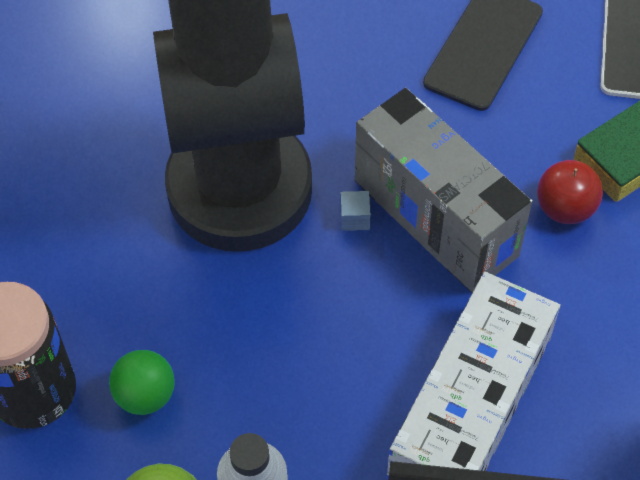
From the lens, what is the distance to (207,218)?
4.218 ft

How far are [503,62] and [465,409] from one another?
16.61 inches

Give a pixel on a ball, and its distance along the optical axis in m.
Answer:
(141, 382), 1.179 m

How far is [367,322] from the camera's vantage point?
126.8cm

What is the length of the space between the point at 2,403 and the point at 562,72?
2.139 feet

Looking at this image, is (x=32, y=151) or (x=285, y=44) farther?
(x=32, y=151)

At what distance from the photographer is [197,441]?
1208 mm

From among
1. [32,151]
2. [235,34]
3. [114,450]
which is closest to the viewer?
[235,34]

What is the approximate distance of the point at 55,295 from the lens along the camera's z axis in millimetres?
1284

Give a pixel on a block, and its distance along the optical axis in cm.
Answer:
(355,210), 129.8 cm

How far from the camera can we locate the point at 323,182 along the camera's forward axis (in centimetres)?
134.7

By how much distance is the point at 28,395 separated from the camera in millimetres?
1154

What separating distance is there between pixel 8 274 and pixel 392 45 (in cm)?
45.8

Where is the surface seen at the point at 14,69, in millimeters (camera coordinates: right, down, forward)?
(-315, -176, 1422)

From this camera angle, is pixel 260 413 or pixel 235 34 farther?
pixel 260 413

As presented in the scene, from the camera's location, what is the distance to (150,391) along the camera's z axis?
118.1 centimetres

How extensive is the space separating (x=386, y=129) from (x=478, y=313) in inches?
7.57

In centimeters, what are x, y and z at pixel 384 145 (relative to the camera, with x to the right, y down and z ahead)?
(5.8, -8.6, 124.9)

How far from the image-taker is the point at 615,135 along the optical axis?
1333mm
